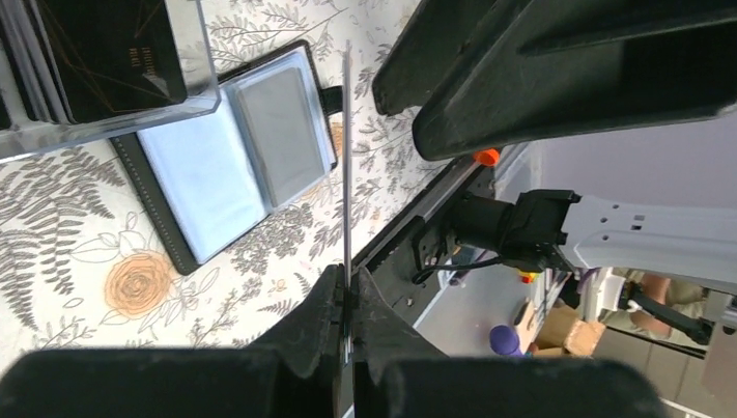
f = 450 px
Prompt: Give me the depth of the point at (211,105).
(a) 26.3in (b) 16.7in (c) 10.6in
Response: (c)

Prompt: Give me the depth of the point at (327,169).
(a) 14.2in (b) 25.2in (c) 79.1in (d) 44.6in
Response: (a)

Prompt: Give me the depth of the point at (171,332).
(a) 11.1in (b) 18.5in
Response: (a)

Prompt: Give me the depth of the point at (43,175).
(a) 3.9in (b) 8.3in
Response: (b)

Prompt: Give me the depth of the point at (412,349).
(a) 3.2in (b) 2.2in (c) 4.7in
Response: (a)

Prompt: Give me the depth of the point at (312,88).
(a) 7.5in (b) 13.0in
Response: (b)

